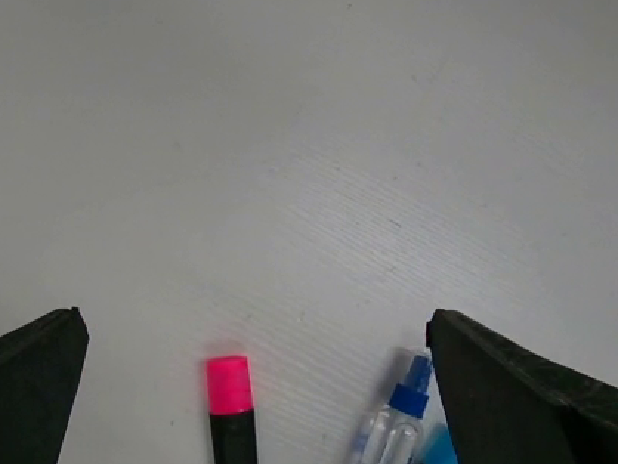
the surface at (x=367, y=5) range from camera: 397 mm
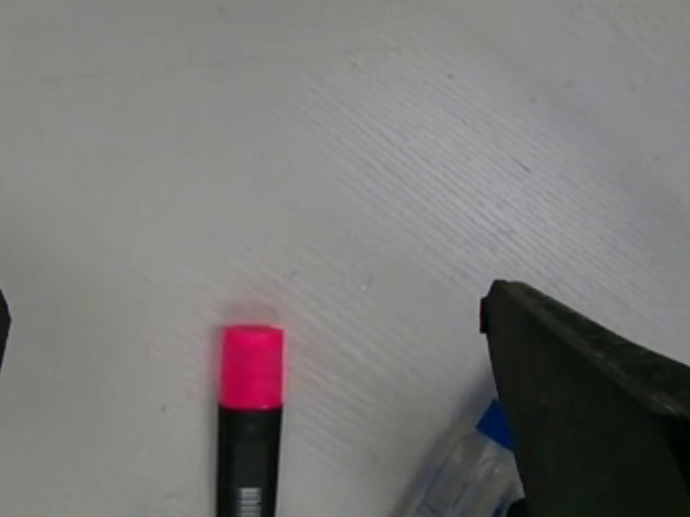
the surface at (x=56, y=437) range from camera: 337 mm
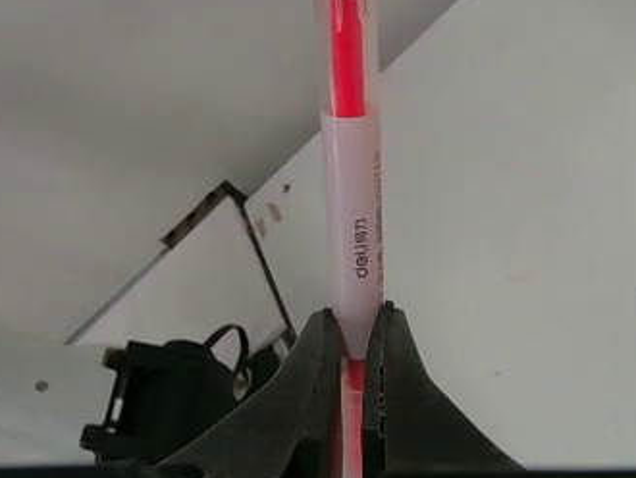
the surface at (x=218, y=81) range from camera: 697 mm
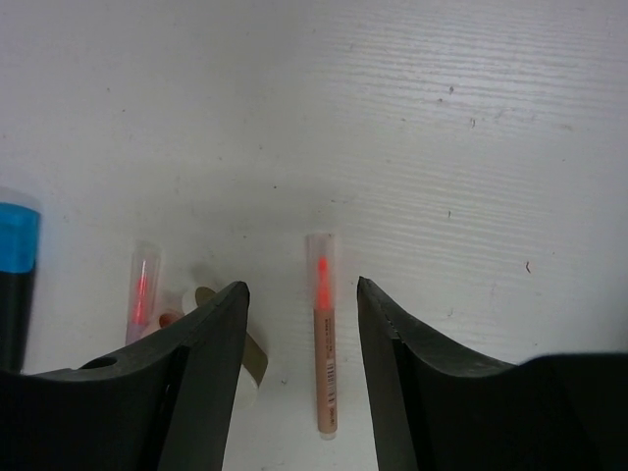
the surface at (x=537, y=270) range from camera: 198 mm
